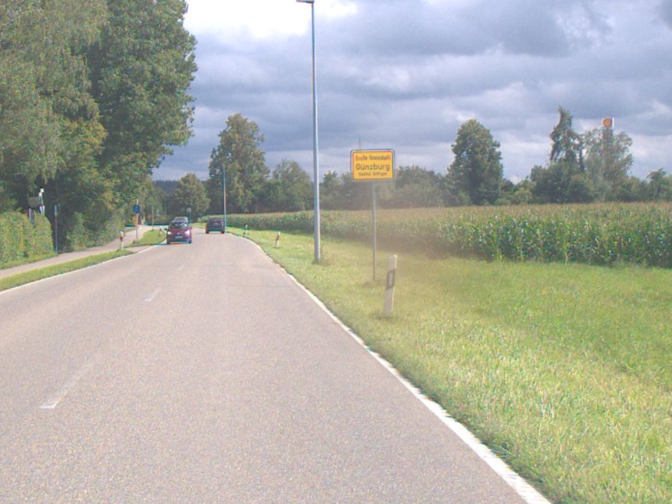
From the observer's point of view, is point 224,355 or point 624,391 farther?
point 224,355

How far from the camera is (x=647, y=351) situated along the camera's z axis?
14.7 metres

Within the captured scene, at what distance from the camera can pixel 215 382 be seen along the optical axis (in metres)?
11.3

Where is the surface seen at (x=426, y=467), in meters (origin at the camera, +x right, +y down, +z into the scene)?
(0.55, 1.25, 7.79)

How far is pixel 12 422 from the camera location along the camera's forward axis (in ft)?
29.2

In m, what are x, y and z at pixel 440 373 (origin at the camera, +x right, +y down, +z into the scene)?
(0.94, 1.04, 11.44)

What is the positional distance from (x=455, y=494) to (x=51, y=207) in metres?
73.8

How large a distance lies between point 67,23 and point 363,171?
36.4m

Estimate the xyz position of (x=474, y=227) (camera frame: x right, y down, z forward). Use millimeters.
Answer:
(5251, -920, 48311)

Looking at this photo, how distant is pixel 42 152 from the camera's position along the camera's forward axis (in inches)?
2468

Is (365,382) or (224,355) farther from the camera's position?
(224,355)

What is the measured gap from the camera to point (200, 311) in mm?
19755

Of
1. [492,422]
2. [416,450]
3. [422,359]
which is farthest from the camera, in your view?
[422,359]

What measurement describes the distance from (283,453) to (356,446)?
589 mm

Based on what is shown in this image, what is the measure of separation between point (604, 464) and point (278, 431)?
2335 mm

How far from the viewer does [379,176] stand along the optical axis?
2774 centimetres

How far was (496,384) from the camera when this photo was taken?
11.3 meters

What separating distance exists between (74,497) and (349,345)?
835cm

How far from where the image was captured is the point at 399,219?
65.8 m

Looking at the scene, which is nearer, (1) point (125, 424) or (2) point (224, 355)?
(1) point (125, 424)

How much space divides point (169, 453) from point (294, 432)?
3.67 ft

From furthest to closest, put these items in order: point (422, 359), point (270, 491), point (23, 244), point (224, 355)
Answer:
point (23, 244)
point (224, 355)
point (422, 359)
point (270, 491)

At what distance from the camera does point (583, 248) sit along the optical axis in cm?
4473
